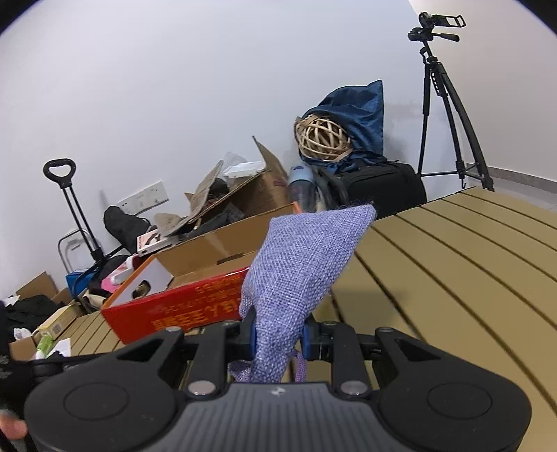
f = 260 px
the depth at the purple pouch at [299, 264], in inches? It's roughly 4.9 inches from the lens.
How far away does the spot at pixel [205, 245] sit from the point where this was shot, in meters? Maybe 0.527 meters.
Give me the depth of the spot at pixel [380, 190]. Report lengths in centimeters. Approximately 64.0 centimeters.
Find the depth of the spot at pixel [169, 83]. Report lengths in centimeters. Somewhere near 85.1 centimeters.
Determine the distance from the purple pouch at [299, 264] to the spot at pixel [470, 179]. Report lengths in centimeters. ~96.8 centimeters
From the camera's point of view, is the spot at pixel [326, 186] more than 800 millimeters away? no
